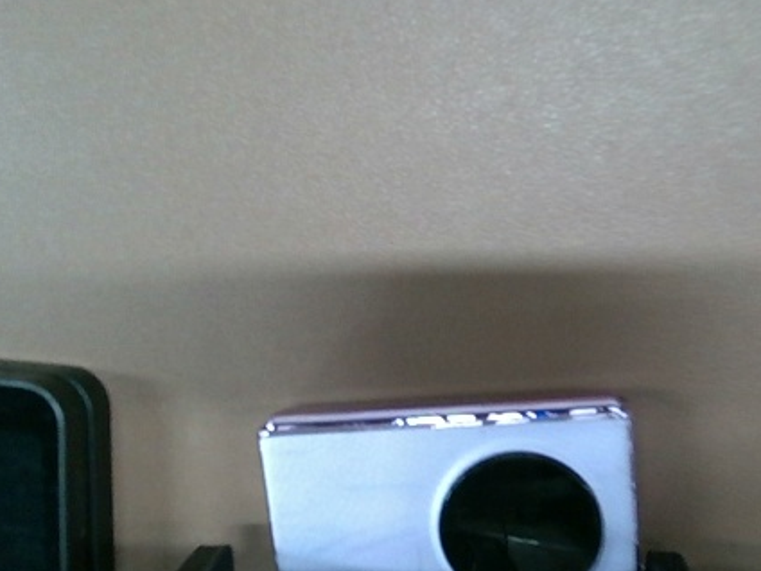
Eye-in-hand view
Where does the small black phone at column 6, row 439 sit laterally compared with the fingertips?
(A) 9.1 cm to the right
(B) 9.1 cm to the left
B
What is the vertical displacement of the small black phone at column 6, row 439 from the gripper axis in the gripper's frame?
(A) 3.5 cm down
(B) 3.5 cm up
B
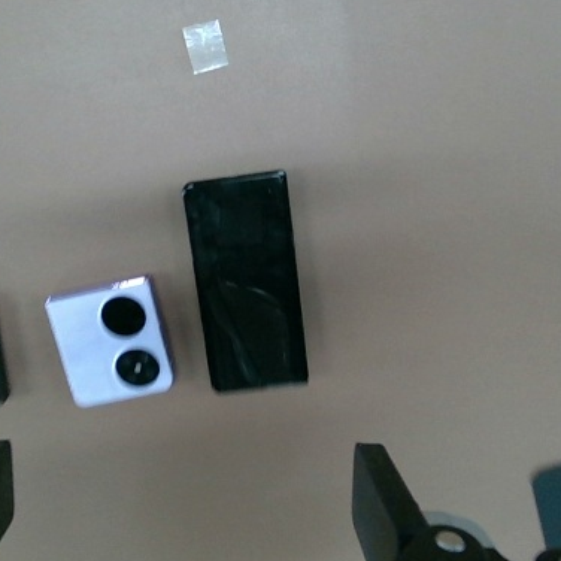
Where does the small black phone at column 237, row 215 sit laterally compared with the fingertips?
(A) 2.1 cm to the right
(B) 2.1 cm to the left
A
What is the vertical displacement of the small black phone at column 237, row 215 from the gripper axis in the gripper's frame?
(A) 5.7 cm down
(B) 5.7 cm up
B
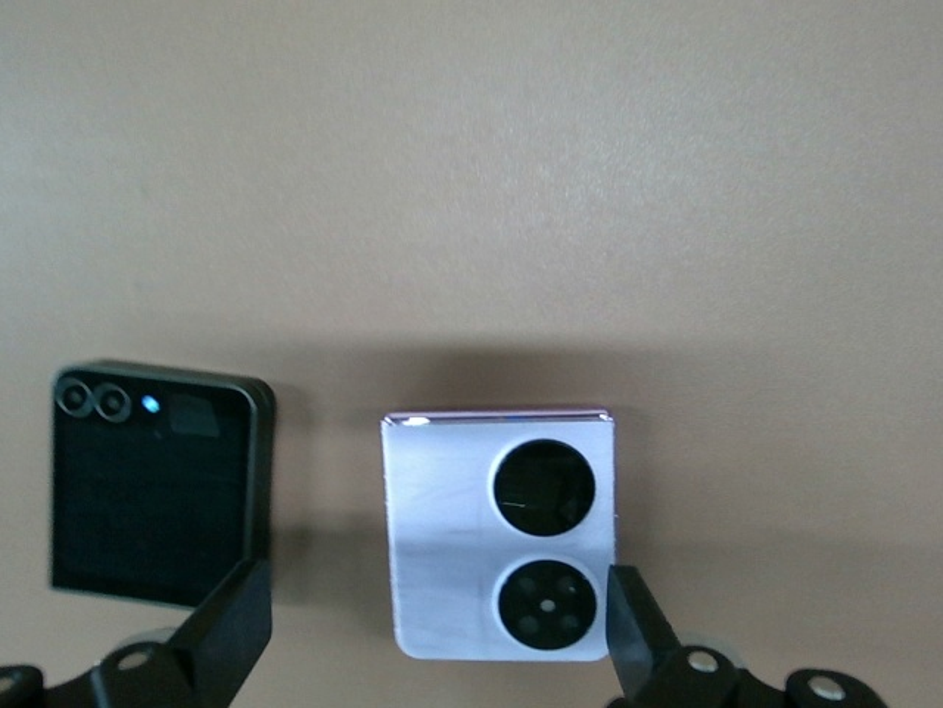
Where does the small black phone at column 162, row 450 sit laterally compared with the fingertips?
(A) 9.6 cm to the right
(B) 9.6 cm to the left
B
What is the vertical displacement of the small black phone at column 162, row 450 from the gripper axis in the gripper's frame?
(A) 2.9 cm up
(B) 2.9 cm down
A
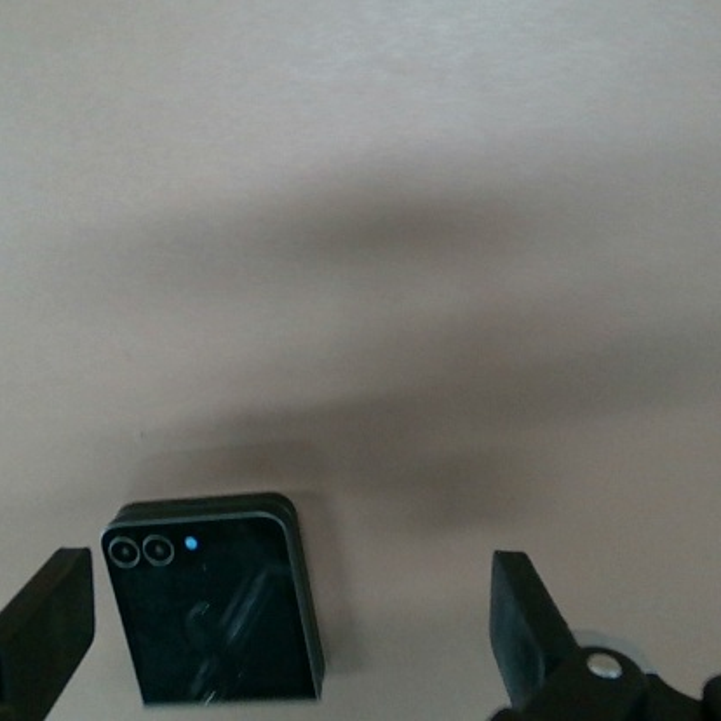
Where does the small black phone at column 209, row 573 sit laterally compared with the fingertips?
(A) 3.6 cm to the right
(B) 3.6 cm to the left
B
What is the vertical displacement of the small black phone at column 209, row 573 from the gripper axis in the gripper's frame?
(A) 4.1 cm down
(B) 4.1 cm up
A
